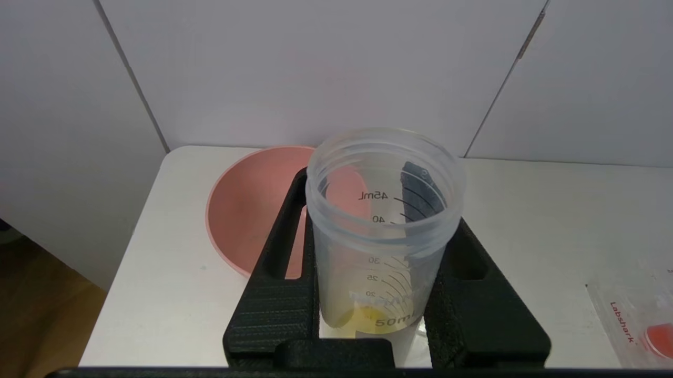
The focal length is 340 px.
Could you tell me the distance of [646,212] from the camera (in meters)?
0.423

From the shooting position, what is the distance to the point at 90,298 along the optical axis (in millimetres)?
1006

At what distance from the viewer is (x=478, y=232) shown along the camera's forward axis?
15.55 inches

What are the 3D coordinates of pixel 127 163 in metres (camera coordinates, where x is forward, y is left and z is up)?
(0.479, 0.292, 0.033)

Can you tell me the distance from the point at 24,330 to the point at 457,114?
1247 millimetres

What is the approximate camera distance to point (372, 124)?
0.416 metres

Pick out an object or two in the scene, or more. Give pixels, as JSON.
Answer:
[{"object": "clear graduated tube", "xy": [378, 247]}]

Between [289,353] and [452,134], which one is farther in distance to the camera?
[452,134]

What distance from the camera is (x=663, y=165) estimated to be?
47.4 cm

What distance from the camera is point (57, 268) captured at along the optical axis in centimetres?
105.6

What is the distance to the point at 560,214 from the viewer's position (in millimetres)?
416

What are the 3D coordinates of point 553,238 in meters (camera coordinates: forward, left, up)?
(0.396, -0.259, -0.061)

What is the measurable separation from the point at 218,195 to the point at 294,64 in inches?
5.98

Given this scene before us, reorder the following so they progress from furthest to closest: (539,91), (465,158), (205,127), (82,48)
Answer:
1. (465,158)
2. (205,127)
3. (539,91)
4. (82,48)

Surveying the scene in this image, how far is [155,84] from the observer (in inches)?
14.33

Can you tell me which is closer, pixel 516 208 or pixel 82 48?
pixel 82 48

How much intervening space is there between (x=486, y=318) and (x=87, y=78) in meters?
0.434

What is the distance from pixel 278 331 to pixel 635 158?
1.930 feet
